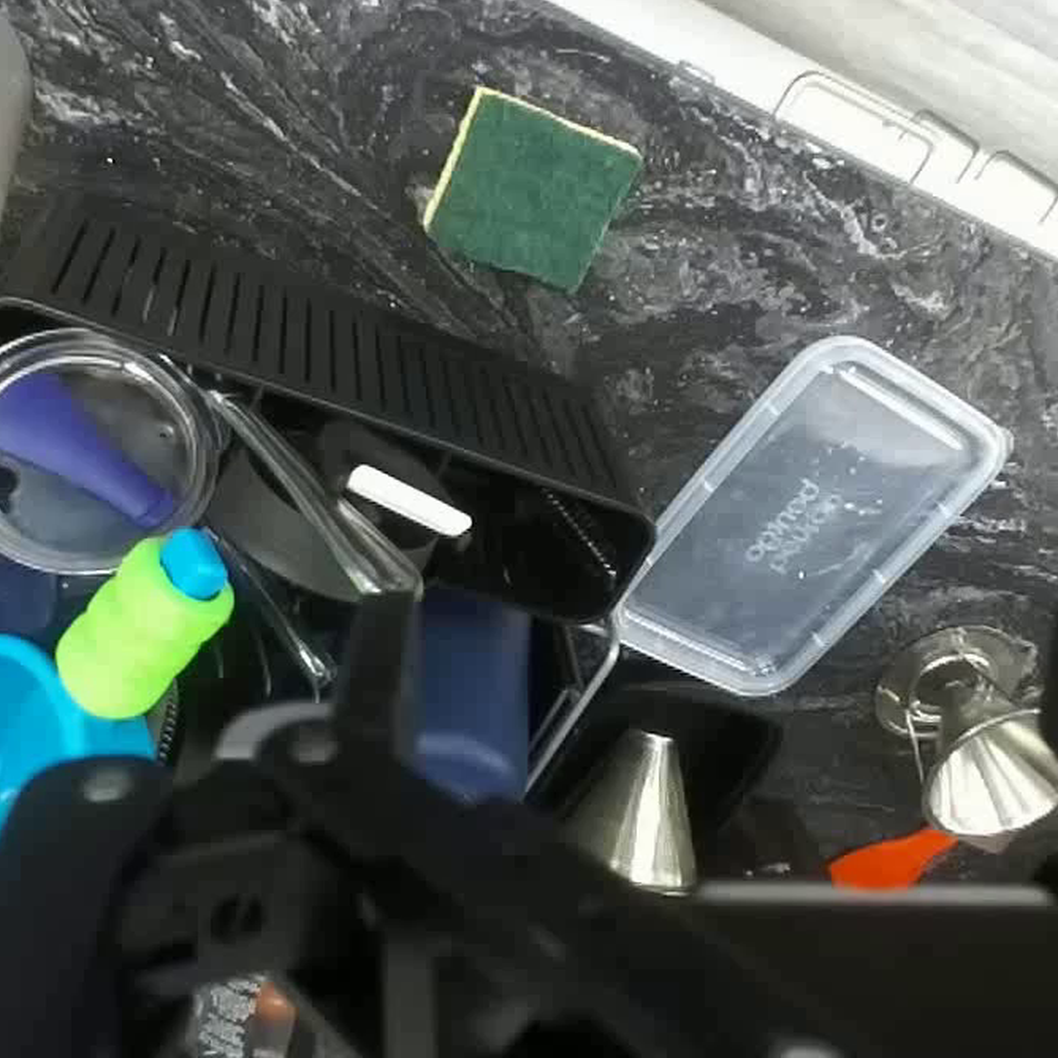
[request] How long is the lid at (x=854, y=461) physically (centimetres)?
[reply] 22.1
[request] I'm wondering whether the rough green sponge at (x=537, y=176) is less wide than 12 centimeters. Yes or no?
[reply] yes
[request] What's the camera's distance to the black tray at (x=333, y=358) (centimetres)?
[reply] 44.2
[request] Can you estimate how far the black tray at (x=333, y=358) is from the lid at (x=854, y=461) (centimetres)?
[reply] 33.0
[request] What's the range from the camera to the lid at (x=854, y=461) (centimetres)?
[reply] 64.8
